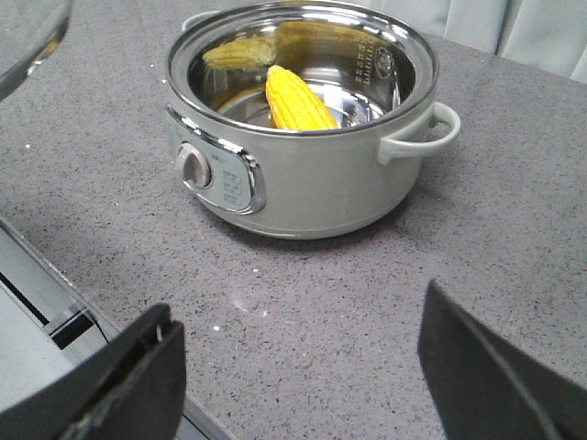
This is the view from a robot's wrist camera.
how far do I still have to push forward to be even with the corn located at x=298, y=109 Answer: ~32.5 cm.
How far apart are the jaw tips and the pot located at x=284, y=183? Answer: ~23.8 cm.
